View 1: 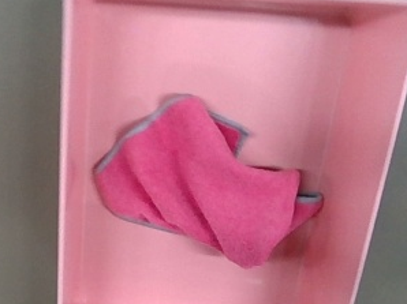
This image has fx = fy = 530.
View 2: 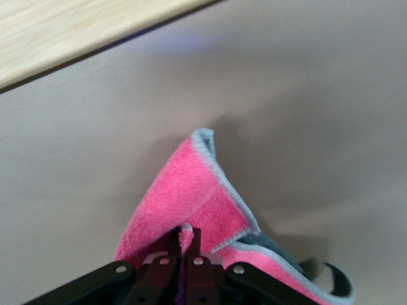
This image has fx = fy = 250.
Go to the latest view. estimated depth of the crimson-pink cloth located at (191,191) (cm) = 13.6
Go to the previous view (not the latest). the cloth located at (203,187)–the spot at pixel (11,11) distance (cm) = 22.4
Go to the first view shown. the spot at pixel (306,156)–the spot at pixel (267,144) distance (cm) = 3.9
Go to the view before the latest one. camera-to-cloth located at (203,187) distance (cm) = 46.6
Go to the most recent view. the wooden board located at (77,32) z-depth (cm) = 12.4
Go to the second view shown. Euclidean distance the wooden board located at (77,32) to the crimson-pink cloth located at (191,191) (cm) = 10.1
